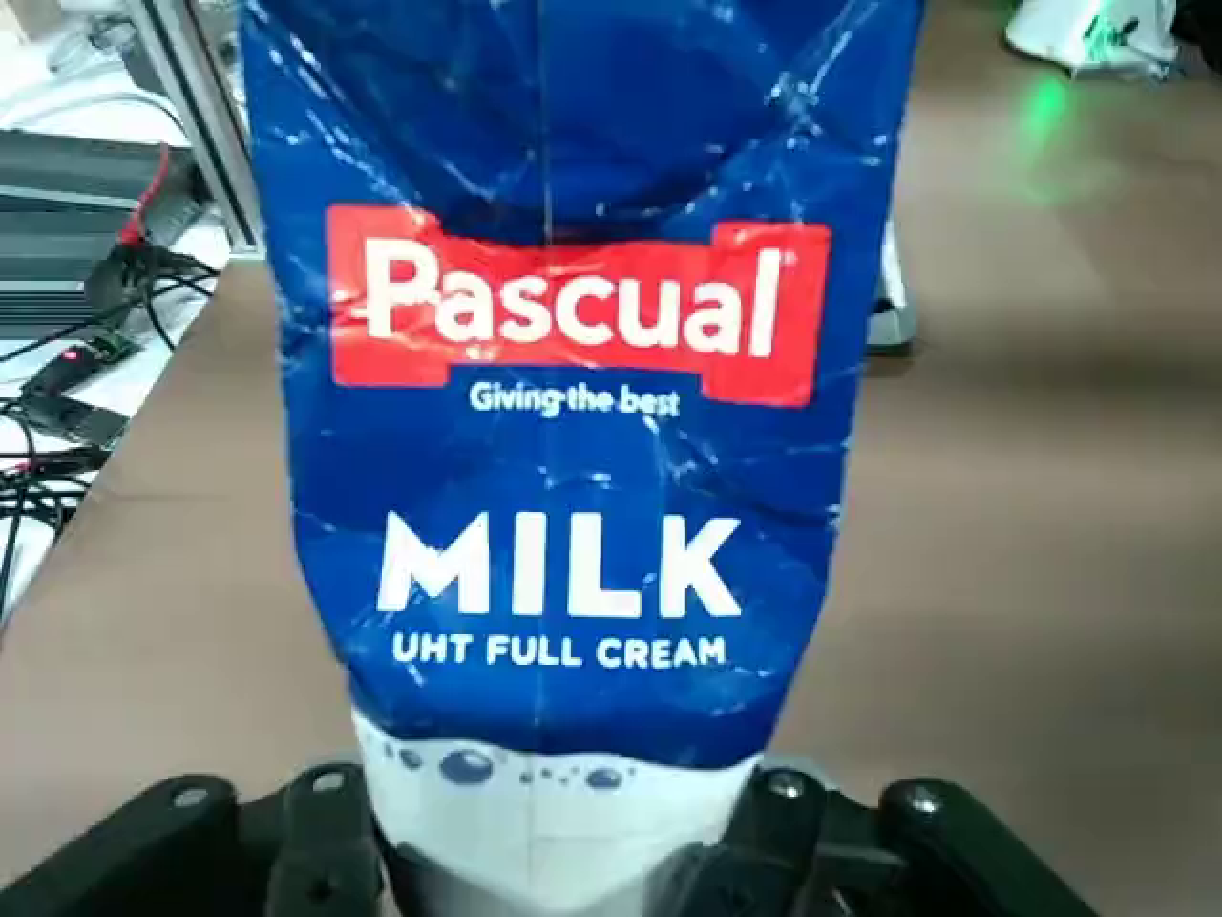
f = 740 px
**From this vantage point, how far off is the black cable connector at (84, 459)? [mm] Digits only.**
577

